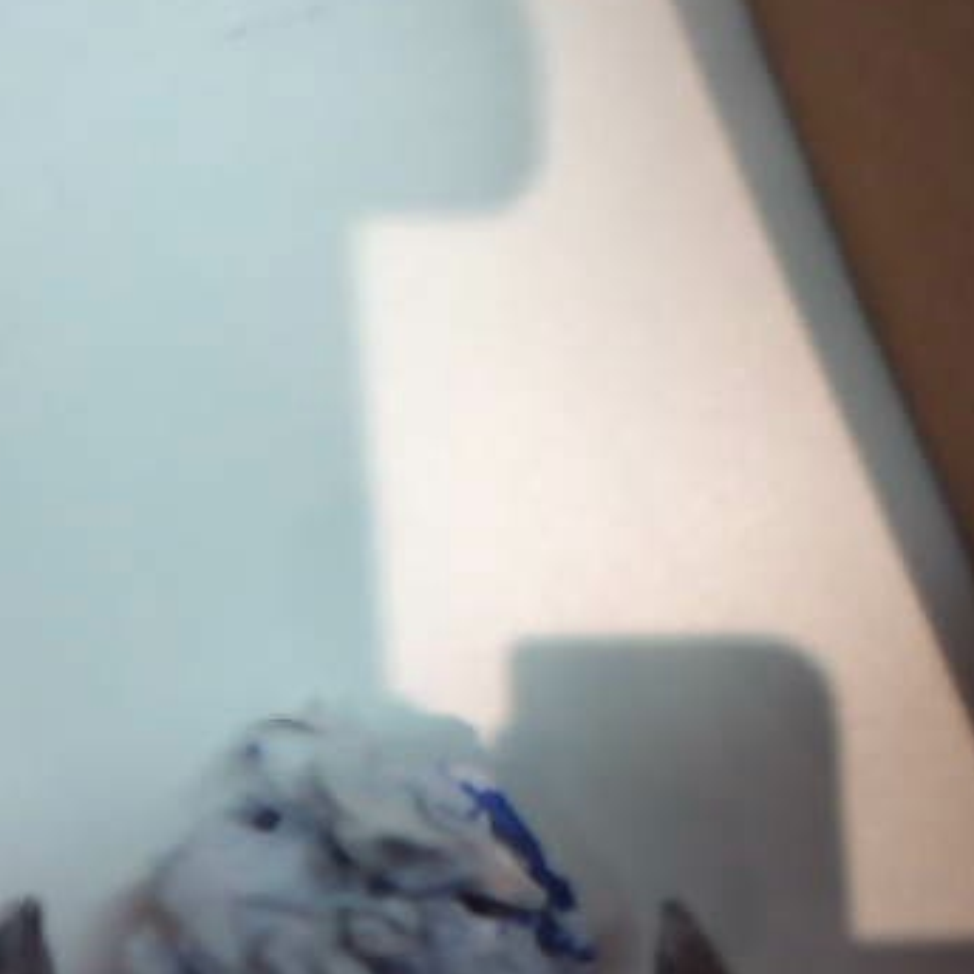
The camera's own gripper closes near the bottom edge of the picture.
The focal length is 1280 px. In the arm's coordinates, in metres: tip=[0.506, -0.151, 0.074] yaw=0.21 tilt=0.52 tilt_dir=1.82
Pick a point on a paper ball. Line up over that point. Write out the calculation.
Paper ball: pixel (369, 904)
Spot straight below the gripper: (373, 871)
Error right in the image ≈ -0.001 m
Error up in the image ≈ -0.003 m
Image right, in the arm's axes = (cos(yaw), sin(yaw)) = (cos(0.21), sin(0.21)) = (0.978, 0.208)
Image up, in the arm's axes = (-sin(yaw), cos(yaw)) = (-0.208, 0.978)
Move = error right × image right + error up × image up = -0.001 × (0.978, 0.208) + (-0.003) × (-0.208, 0.978) = (0.000, -0.003) m
New position = tip + move = (0.506, -0.151) + (0.000, -0.003) = (0.506, -0.154) m
Length of the move = √(0.000² + (-0.003)²) = 0.003 m
Lined up before moving (within 0.02 m)? 0.003 < 0.02, so yes
